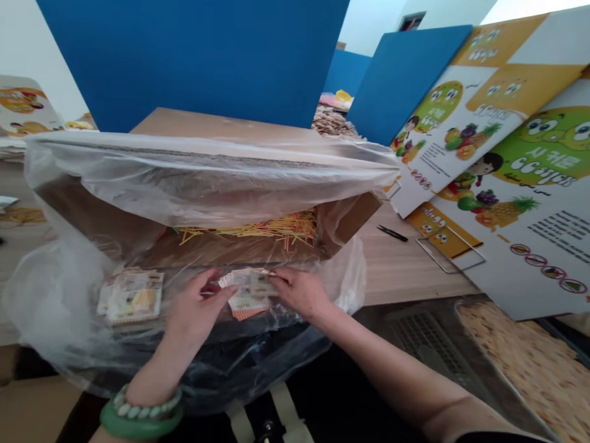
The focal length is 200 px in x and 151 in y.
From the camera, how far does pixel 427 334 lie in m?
0.863

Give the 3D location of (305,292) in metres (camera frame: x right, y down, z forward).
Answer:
(0.016, 0.142, 0.306)

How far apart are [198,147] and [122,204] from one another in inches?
4.16

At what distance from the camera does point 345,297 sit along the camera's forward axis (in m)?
0.390

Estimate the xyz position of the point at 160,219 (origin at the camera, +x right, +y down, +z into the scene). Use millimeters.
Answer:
(-124, -2, 183)

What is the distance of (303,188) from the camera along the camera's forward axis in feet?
0.688

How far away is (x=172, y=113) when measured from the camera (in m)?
0.437

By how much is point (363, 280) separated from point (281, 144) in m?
0.369

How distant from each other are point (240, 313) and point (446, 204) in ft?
2.170

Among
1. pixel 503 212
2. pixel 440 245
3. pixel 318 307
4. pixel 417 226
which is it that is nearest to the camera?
pixel 318 307

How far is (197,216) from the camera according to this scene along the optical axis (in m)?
0.197

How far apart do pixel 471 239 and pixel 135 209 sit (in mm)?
724

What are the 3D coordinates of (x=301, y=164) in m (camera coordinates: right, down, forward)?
(0.007, -0.089, 0.237)

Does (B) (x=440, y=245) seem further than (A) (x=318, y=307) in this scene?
Yes

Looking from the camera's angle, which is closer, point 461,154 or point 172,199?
point 172,199

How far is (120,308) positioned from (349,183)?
1.434 ft

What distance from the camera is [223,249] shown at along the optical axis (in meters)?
0.433

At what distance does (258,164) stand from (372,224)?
1.858ft

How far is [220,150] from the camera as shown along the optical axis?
0.215 m

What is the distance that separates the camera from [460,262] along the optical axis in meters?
0.589

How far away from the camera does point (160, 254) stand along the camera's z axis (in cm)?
40.5

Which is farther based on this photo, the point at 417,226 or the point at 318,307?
the point at 417,226

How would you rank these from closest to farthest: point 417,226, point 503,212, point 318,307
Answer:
point 318,307
point 503,212
point 417,226
